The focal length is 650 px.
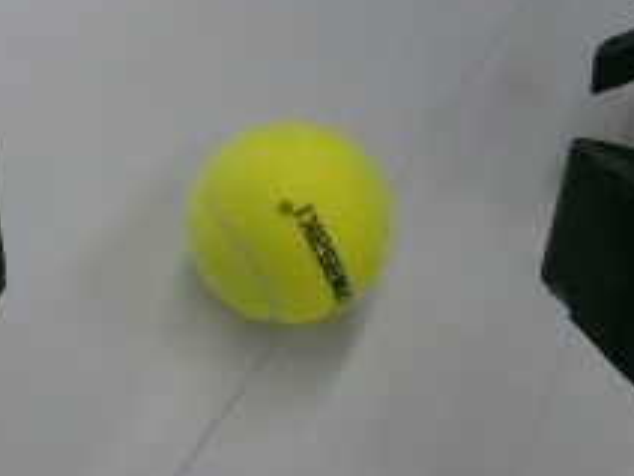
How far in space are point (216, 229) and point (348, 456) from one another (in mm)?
86

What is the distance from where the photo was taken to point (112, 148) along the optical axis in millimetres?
252

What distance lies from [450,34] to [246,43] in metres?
0.122

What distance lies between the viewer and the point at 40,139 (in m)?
0.244

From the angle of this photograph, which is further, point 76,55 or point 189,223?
point 76,55

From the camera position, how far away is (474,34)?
0.376m

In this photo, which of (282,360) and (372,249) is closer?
(372,249)

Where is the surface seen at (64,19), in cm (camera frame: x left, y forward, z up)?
(11.6, 28.4, 10.1)

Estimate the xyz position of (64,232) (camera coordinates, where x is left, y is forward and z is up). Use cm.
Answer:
(9.1, 22.5, 0.2)

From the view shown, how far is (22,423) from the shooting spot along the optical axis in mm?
185

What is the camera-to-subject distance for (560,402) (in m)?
0.252

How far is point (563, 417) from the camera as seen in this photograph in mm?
249

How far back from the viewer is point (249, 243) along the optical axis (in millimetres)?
188

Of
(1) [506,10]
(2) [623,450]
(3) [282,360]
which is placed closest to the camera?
(3) [282,360]

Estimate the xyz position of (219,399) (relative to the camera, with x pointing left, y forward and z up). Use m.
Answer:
(0.032, 0.209, -0.052)

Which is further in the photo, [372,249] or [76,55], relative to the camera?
[76,55]

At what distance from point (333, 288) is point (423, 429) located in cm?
6.6

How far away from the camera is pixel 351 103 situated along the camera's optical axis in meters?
0.311

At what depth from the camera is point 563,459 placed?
0.239 metres

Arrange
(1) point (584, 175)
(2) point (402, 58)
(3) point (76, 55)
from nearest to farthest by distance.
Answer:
(1) point (584, 175)
(3) point (76, 55)
(2) point (402, 58)

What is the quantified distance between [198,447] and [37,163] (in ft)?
0.403

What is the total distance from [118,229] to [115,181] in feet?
0.073

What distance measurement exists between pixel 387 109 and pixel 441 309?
10.7 centimetres
